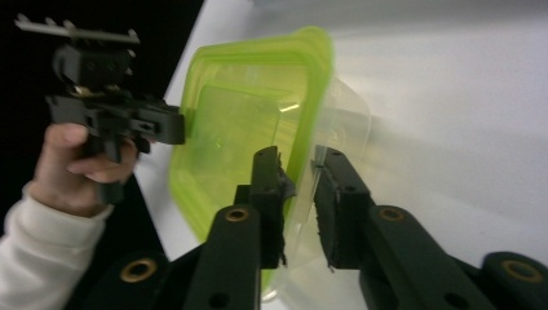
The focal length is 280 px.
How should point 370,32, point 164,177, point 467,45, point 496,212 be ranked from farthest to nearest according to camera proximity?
1. point 164,177
2. point 370,32
3. point 467,45
4. point 496,212

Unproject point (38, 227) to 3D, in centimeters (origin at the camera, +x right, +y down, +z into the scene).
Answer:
(-24.7, 7.7, 29.3)

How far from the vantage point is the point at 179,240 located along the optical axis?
28.2cm

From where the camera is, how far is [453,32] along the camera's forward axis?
0.13 meters

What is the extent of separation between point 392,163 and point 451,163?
0.03m

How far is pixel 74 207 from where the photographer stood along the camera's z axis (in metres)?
0.30

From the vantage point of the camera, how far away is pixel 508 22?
0.366ft

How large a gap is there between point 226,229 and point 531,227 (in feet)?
0.32

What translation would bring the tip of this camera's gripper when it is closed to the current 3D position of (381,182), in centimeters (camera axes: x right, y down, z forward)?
(4.3, 0.7, 2.2)

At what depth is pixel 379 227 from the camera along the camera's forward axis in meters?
0.06

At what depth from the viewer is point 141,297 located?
0.05 metres

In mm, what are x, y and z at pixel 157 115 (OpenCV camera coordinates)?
(-90, -30, 217)

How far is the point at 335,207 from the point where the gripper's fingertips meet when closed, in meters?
0.04

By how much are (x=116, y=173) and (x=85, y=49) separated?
11.9cm

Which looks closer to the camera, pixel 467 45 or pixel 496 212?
pixel 496 212

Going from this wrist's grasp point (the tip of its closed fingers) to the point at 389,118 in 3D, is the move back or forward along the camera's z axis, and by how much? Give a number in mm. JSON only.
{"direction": "forward", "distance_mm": 29}

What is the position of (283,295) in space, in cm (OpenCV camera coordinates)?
(0.6, 8.1, 16.2)

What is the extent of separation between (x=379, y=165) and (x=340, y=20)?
0.356 ft

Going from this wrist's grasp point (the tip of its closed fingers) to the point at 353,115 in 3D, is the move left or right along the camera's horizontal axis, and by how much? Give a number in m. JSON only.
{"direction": "right", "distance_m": 0.032}

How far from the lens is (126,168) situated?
0.961ft

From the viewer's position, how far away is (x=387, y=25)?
0.16m

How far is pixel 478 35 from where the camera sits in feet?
0.39

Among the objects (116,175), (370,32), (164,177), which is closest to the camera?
(370,32)

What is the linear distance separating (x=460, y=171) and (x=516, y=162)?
1.7cm

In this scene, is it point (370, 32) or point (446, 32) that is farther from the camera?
point (370, 32)

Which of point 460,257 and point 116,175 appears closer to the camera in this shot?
point 460,257
